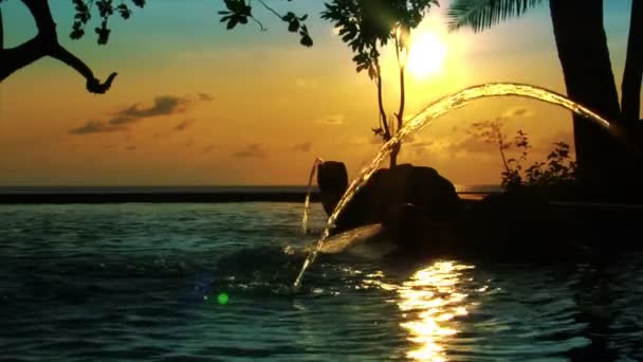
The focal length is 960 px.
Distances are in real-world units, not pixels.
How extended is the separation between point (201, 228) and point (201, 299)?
13.6 metres

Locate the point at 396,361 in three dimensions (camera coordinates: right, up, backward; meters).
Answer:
(0.59, -1.43, -7.62)

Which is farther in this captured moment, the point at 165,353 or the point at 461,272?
the point at 461,272

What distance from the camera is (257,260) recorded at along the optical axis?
16.1 meters

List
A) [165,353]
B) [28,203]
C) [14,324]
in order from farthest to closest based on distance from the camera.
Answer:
[28,203] > [14,324] > [165,353]

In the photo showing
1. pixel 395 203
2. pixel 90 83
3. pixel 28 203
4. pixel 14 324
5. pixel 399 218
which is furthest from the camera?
pixel 28 203

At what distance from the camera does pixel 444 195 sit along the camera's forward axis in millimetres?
21922

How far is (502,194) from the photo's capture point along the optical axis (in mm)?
17969

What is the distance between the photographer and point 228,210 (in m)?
35.2

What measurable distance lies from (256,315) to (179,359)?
242 cm

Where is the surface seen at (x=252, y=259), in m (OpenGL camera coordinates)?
(-1.17, -1.33, -16.17)

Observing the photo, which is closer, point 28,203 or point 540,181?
point 540,181

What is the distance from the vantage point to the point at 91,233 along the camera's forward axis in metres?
23.0

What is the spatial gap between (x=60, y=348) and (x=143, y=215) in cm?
2362

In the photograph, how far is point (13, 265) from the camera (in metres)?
15.7

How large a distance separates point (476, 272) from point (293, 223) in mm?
13391

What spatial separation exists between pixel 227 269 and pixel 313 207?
21417 mm

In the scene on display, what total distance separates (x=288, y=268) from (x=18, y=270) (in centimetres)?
417

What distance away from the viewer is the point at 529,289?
481 inches

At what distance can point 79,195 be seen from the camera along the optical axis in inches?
1884

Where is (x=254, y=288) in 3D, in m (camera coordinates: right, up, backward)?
(-0.88, -1.41, -12.61)

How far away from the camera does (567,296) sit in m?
11.5

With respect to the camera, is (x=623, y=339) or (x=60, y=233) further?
(x=60, y=233)
